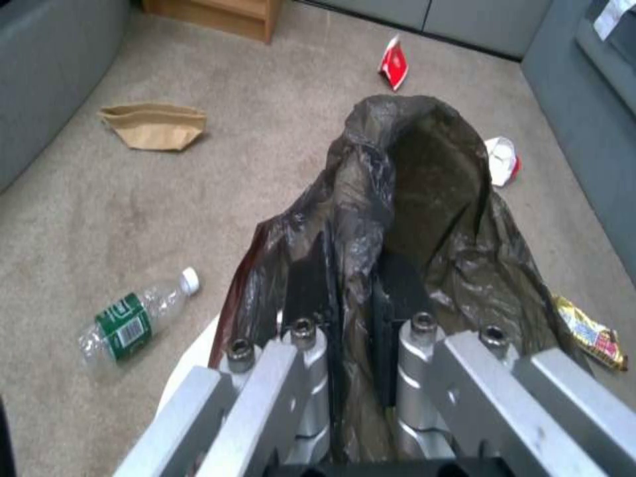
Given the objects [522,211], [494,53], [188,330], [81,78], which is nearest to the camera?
[188,330]

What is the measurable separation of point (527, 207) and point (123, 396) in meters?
0.953

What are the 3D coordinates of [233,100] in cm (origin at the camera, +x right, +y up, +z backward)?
(-22.4, 28.7, -87.2)

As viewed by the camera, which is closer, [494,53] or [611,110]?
[611,110]

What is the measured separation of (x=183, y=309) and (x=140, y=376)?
0.329 feet

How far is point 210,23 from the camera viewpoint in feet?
3.413

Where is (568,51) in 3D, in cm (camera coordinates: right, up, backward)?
(80.8, 46.1, -103.2)

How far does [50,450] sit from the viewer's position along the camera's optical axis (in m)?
0.426

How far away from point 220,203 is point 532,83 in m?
1.191

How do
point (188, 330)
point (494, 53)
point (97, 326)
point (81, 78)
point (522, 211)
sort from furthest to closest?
point (494, 53), point (522, 211), point (81, 78), point (188, 330), point (97, 326)

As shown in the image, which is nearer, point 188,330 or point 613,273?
point 188,330

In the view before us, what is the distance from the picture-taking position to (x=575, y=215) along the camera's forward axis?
0.873 metres

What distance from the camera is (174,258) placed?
599 mm

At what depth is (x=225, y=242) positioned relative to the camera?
63.8 centimetres

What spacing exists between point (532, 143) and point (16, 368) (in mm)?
1307

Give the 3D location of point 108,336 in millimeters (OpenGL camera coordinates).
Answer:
(-289, -98, -449)

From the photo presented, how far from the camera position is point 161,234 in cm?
61.9

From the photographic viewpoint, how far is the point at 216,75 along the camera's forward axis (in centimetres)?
91.5

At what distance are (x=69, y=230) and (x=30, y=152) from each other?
0.552 feet

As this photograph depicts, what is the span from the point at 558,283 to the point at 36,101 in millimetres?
1131

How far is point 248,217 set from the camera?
2.224ft

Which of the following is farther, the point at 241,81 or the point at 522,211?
the point at 241,81

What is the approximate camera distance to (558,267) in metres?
0.758
